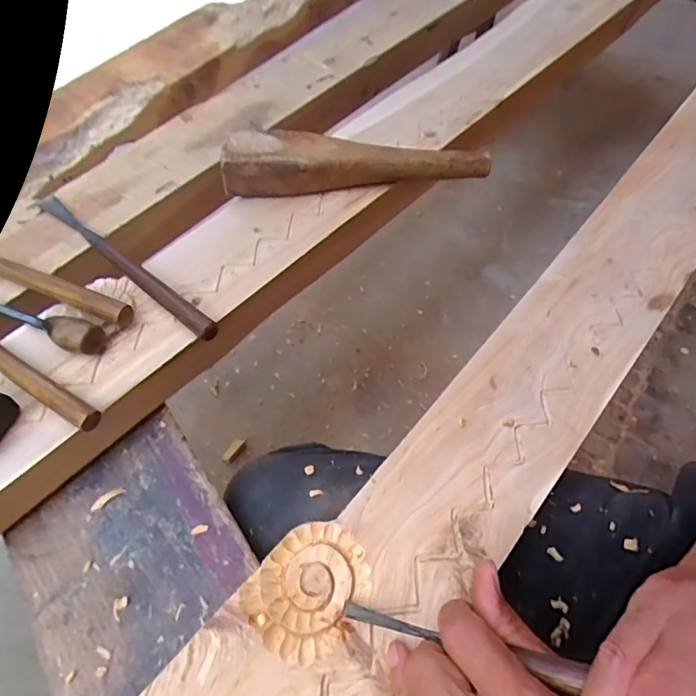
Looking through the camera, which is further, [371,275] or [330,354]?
[371,275]

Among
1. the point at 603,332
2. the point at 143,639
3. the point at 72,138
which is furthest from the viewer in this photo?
the point at 72,138

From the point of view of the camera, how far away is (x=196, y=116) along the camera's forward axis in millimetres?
580

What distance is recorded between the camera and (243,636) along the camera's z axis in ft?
0.936

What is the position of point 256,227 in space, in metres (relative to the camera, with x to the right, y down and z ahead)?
(-0.092, -0.122, 0.479)

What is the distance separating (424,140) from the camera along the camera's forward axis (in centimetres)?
55.9

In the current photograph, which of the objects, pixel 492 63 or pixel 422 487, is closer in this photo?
pixel 422 487

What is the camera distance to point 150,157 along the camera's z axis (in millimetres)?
540

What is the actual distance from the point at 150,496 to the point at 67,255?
0.245 m

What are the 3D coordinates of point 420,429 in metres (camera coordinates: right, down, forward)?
(0.056, 0.063, 0.365)

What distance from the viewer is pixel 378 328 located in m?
1.173

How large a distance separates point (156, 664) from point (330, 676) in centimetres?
12.8

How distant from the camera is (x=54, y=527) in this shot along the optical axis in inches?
14.60

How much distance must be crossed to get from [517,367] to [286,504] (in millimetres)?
224

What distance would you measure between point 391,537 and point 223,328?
21.9 centimetres

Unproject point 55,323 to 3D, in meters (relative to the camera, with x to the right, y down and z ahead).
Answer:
(-0.239, -0.020, 0.386)

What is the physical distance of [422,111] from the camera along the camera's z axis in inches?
22.71

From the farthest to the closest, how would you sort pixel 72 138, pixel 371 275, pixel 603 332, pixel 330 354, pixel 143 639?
pixel 371 275, pixel 330 354, pixel 72 138, pixel 603 332, pixel 143 639

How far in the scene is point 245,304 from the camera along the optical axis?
425 millimetres

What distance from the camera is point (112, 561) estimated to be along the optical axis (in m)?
0.357

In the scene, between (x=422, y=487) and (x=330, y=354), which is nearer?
(x=422, y=487)

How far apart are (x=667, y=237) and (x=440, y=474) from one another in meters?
0.388

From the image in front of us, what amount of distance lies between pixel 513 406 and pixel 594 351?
0.101m
